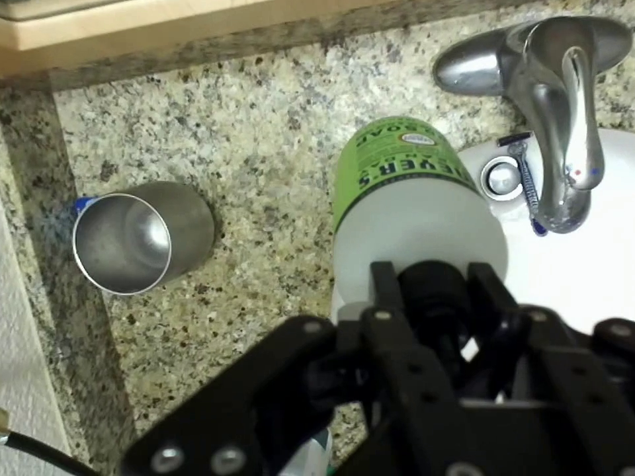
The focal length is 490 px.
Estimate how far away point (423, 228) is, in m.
0.17
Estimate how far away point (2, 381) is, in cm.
38.5
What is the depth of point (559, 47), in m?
0.34
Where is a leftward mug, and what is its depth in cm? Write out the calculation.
Pixel: (180, 221)
Edges: (72, 254), (214, 222)
Size in pixels = sqrt((214 - 72)**2 + (254 - 222)**2) = 146 px
Real size ~ 11.6 cm
Depth = focal length * real size / size in pixels = 490 * 11.6 / 146 = 38.9 cm
